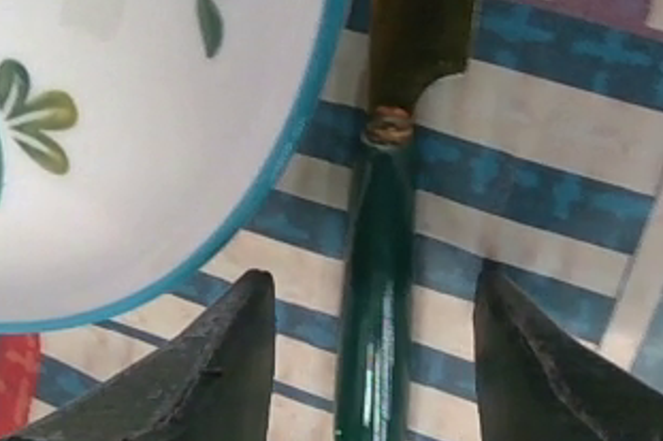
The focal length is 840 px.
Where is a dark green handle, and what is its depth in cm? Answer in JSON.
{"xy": [378, 322], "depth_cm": 15.4}
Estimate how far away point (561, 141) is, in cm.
13.2
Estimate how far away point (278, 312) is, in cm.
17.0
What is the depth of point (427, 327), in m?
0.160
